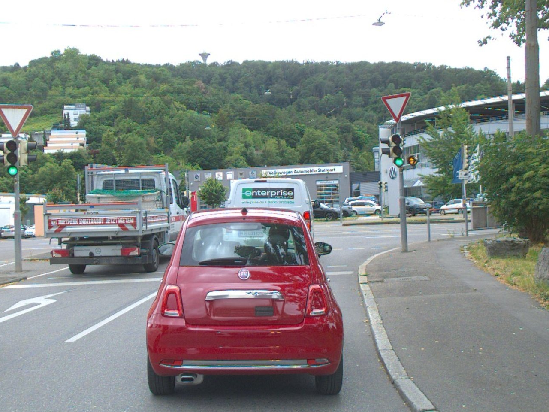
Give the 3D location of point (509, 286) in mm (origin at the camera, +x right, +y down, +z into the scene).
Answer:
(3606, 1172, 10847)

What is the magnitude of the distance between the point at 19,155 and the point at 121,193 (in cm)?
272

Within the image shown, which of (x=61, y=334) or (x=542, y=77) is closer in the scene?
(x=61, y=334)

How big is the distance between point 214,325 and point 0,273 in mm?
12895

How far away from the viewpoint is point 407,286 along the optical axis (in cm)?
1142

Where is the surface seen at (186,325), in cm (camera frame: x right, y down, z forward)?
(-66, 85, 516)

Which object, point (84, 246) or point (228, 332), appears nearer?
point (228, 332)

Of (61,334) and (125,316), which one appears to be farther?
(125,316)

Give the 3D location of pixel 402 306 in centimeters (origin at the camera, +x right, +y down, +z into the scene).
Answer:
(174, 131, 956)

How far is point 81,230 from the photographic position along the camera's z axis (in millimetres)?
13975

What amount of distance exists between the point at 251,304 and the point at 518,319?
4.29 m

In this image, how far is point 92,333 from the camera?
331 inches

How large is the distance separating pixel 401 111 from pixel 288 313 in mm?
14137

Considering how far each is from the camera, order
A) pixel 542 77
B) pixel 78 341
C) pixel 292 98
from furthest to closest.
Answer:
pixel 292 98 > pixel 542 77 > pixel 78 341

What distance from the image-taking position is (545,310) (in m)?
8.76

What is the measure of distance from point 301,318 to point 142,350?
2.83 meters

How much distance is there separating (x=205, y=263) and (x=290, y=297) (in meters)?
0.69

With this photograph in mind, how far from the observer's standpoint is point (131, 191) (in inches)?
642

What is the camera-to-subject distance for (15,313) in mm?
10008

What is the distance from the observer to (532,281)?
10498mm

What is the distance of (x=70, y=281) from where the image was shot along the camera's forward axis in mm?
14119

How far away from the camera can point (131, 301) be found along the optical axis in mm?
10926

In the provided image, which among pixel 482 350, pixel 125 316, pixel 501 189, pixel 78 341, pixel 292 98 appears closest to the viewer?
pixel 482 350
